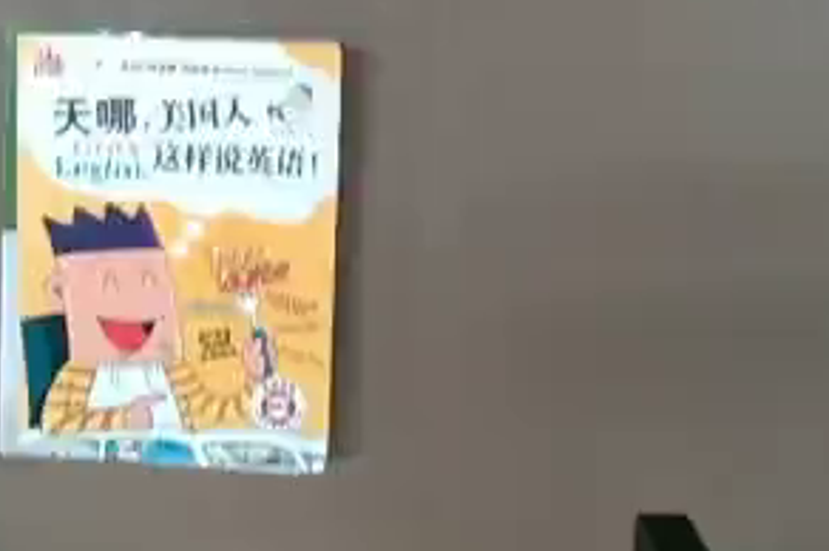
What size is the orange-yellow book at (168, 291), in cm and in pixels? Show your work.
Real span ≈ 23.5 cm
Opposite edges: (163, 461), (176, 38)
Span in pixels = √((176 - 163)² + (461 - 38)²) = 423 px
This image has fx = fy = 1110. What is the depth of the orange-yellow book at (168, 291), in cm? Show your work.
Distance = focal length × real span / span in pixels = 1110 × 23.5 / 423 = 61.7 cm
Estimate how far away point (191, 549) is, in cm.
64.6
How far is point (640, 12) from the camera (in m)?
0.611
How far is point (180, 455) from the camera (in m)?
0.616
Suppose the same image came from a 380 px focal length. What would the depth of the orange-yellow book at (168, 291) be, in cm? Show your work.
Distance = focal length × real span / span in pixels = 380 × 23.5 / 423 = 21.1 cm
